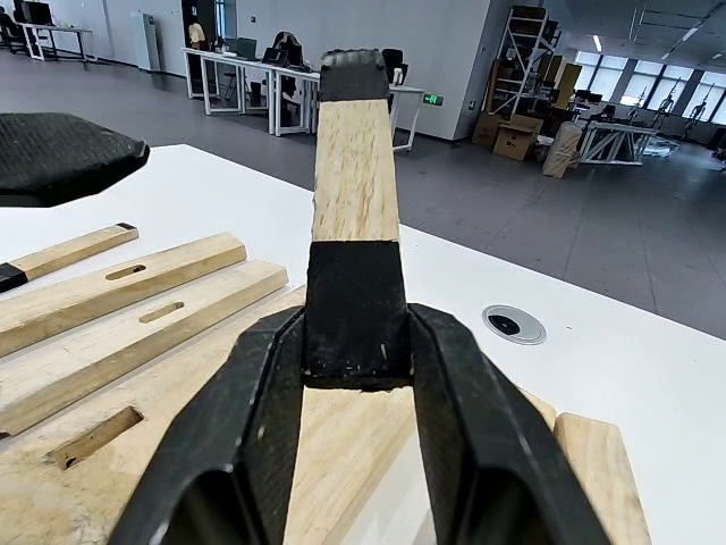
Q1. How much deeper does pixel 685,380 sit in the image than pixel 328,277? Report lengths in centimetres. Leave out the unit.
A1. 19.1

Q2. How far is pixel 362,181 from where the picture was taken? Report lengths in centimetres. Leave out the unit.
A2. 12.4

Q3. Pixel 579,290 vs pixel 266,404: is the first one nearer the camera? Return a boolean.
A3. False

Q4. In terms of distance from the camera, does pixel 710,413 exceed pixel 516,277? Return a boolean.
A4. False

Q5. What is the distance between pixel 579,290 and pixel 362,181, measured point to point? Report lengths in centimetres. Leave out the unit.
A5. 37.8

Q6. distance pixel 685,380 and pixel 710,413
Report lengths in centimetres. Leave out the unit.
A6. 3.5

